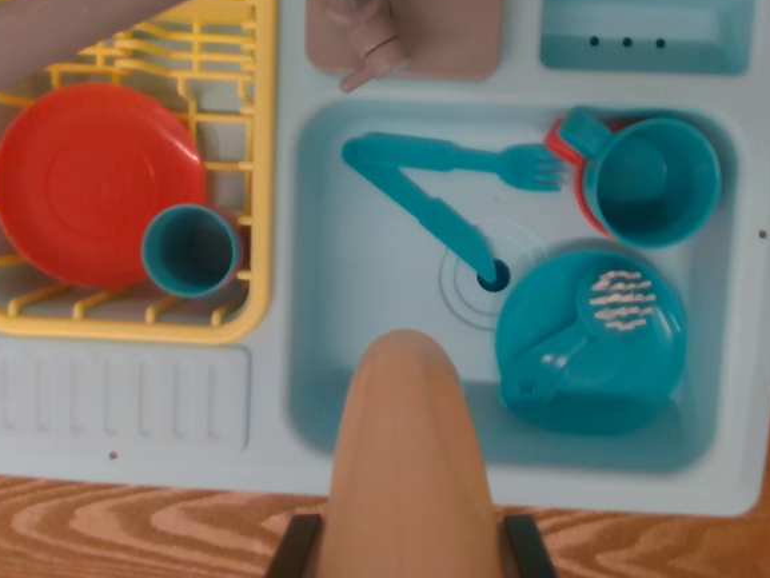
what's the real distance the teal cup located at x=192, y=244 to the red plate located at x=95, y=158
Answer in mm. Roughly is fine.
63
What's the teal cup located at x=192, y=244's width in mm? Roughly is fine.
44
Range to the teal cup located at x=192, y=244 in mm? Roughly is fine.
413
